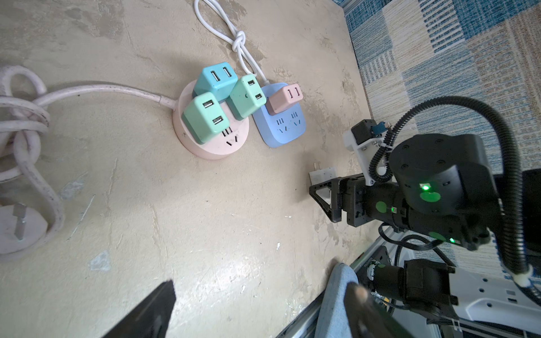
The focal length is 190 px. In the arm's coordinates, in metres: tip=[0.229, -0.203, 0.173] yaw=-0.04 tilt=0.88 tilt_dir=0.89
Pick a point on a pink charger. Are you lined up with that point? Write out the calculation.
Pink charger: at (286, 97)
Going straight down, the gripper lands at: (176, 233)
Error right in the image ≈ 0.120 m
Error up in the image ≈ 0.172 m
Image right, in the arm's axes = (cos(yaw), sin(yaw)) = (cos(-0.04), sin(-0.04)) = (0.999, -0.040)
Image up, in the arm's axes = (-sin(yaw), cos(yaw)) = (0.040, 0.999)
Move = error right × image right + error up × image up = 0.120 × (0.999, -0.040) + 0.172 × (0.040, 0.999) = (0.127, 0.167) m
Goal = tip + move = (0.229, -0.203) + (0.127, 0.167) = (0.356, -0.036) m
Distance to move = √(0.127² + 0.167²) = 0.210 m
Lined up (within 0.02 m)? 0.210 ≥ 0.02, so no
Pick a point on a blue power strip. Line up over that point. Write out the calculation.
Blue power strip: at (280, 128)
Going straight down, the gripper lands at: (176, 233)
Error right in the image ≈ 0.148 m
Error up in the image ≈ 0.148 m
Image right, in the arm's axes = (cos(yaw), sin(yaw)) = (cos(-0.04), sin(-0.04)) = (0.999, -0.040)
Image up, in the arm's axes = (-sin(yaw), cos(yaw)) = (0.040, 0.999)
Move = error right × image right + error up × image up = 0.148 × (0.999, -0.040) + 0.148 × (0.040, 0.999) = (0.154, 0.142) m
Goal = tip + move = (0.229, -0.203) + (0.154, 0.142) = (0.383, -0.061) m
Distance to move = √(0.154² + 0.142²) = 0.209 m
Lined up before moving (within 0.02 m)? 0.209 ≥ 0.02, so no
